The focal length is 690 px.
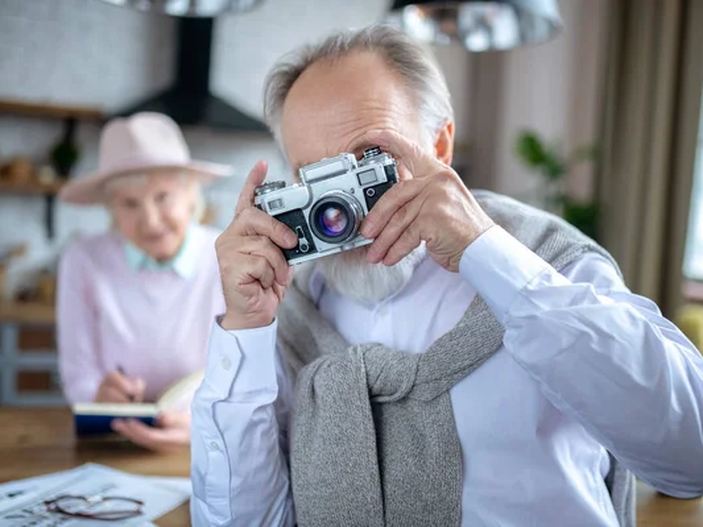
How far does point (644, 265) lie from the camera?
3.66 meters

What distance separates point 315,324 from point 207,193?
354 cm

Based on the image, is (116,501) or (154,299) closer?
(116,501)

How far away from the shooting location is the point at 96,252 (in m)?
2.21

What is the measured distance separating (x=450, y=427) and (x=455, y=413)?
0.03m

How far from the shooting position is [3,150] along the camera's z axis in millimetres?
4080

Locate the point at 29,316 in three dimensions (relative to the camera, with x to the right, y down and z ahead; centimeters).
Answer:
(-168, 28, 360)

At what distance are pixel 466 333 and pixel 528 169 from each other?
4.00 meters

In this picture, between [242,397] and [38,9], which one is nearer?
[242,397]

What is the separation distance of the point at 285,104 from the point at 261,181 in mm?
222

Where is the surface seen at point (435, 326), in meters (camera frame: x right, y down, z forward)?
(0.13, 0.10, 1.09)

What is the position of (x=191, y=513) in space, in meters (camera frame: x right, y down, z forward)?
(-0.25, 0.39, 1.07)

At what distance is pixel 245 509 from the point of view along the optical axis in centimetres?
103

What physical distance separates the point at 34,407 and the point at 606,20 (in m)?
3.92

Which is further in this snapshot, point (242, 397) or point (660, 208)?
point (660, 208)

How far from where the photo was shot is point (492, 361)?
3.22 feet

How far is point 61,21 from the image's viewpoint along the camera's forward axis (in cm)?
415

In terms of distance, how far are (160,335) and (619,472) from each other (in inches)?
57.4

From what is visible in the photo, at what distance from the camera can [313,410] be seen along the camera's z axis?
104cm

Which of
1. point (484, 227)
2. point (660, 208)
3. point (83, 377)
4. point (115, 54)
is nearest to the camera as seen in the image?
point (484, 227)

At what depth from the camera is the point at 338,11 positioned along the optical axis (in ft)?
16.2

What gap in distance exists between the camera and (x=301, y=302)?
119cm

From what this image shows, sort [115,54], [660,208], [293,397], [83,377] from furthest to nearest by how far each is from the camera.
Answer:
[115,54], [660,208], [83,377], [293,397]
